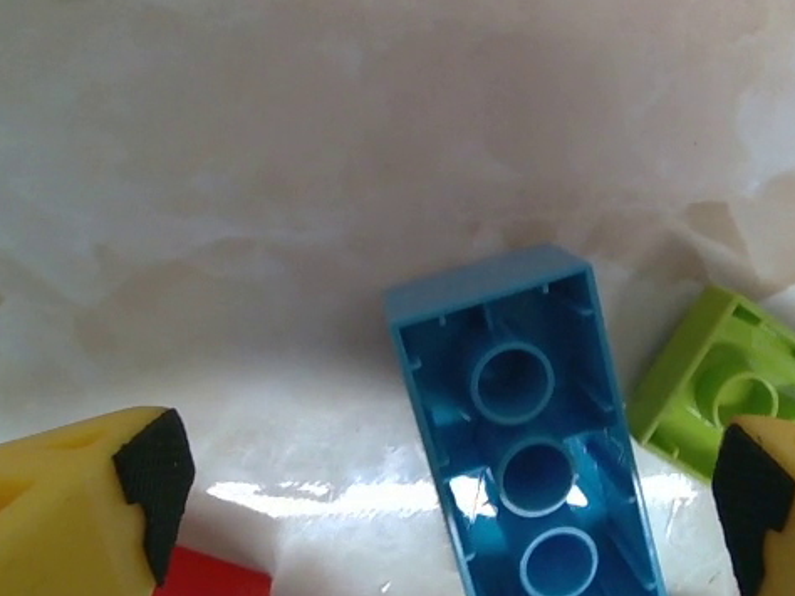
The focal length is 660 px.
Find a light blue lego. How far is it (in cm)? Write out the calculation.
Location: (498, 336)
Opposite edges: (429, 462), (622, 418)
Size in pixels = √((622 − 429)² + (462 − 418)²) = 198 px
Physical size ≈ 3.1 cm
Depth = focal length × physical size / size in pixels = 660 × 3.1 / 198 = 10.3 cm
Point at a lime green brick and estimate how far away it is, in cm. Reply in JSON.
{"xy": [733, 361], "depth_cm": 12.1}
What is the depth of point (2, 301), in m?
0.108
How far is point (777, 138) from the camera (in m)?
0.128
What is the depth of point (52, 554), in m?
0.064
